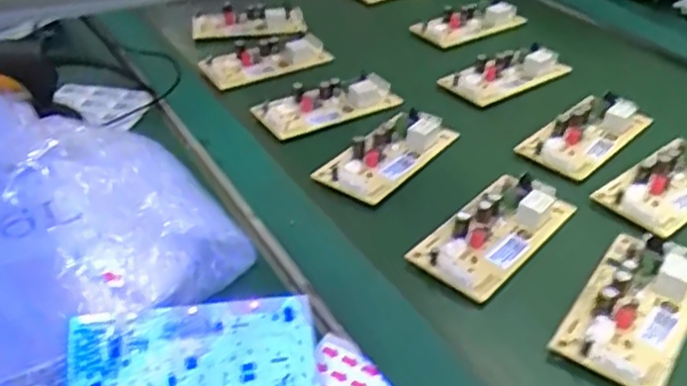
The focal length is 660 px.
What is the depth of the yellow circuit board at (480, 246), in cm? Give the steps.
Edge pixels: (541, 181), (440, 281)
True span ≈ 9.0 cm
Apparent span = √((541 − 440)² + (281 − 181)²) = 142 px
Depth = focal length × true span ÷ apparent span = 660 × 9.0 ÷ 142 = 41.8 cm
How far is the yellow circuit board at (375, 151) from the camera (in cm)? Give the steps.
Edge pixels: (310, 176), (459, 134)
True span ≈ 11.5 cm
Apparent span = √((459 − 310)² + (176 − 134)²) = 155 px
Depth = focal length × true span ÷ apparent span = 660 × 11.5 ÷ 155 = 49.0 cm
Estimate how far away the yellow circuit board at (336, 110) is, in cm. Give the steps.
Edge pixels: (259, 122), (389, 82)
True span ≈ 11.3 cm
Apparent span = √((389 − 259)² + (122 − 82)²) = 136 px
Depth = focal length × true span ÷ apparent span = 660 × 11.3 ÷ 136 = 54.8 cm
